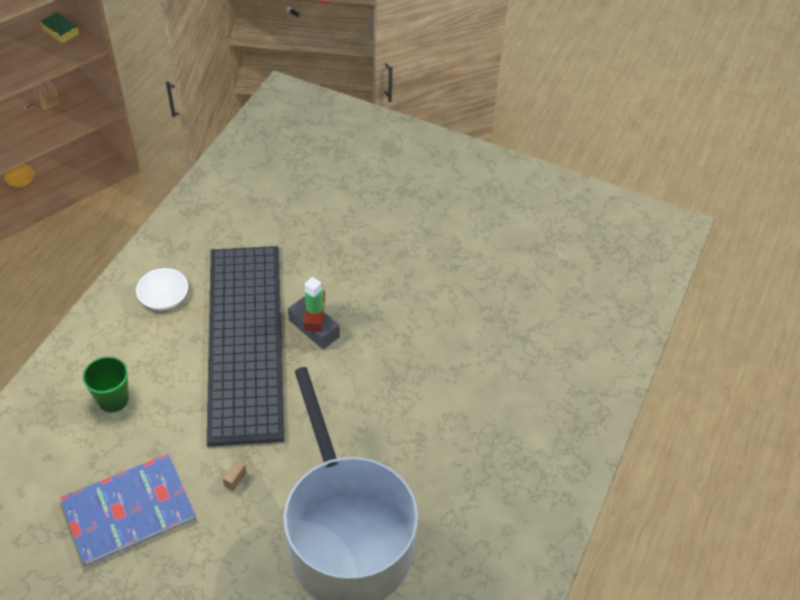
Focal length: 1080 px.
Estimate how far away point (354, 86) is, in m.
3.281
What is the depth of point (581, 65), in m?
3.664
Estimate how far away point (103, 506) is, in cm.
172.6
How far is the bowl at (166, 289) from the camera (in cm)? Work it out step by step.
Actual size ≈ 8.9 cm
Endpoints: (137, 289), (186, 289)
Size in the image = 186 - 137 = 49 px
Distance from the camera = focal length · actual size / size in the image = 1080 · 8.9 / 49 = 196.2 cm
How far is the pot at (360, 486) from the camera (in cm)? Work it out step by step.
Actual size ≈ 17.4 cm
Endpoints: (297, 482), (410, 490)
Size in the image = √((410 - 297)² + (490 - 482)²) = 113 px
Distance from the camera = focal length · actual size / size in the image = 1080 · 17.4 / 113 = 166.3 cm
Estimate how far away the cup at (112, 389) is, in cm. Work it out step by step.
Actual size ≈ 9.5 cm
Endpoints: (97, 358), (122, 408)
Size in the image = √((122 - 97)² + (408 - 358)²) = 56 px
Distance from the camera = focal length · actual size / size in the image = 1080 · 9.5 / 56 = 183.2 cm
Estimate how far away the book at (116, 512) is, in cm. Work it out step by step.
Actual size ≈ 18.2 cm
Endpoints: (72, 531), (181, 485)
Size in the image = √((181 - 72)² + (531 - 485)²) = 118 px
Distance from the camera = focal length · actual size / size in the image = 1080 · 18.2 / 118 = 166.6 cm
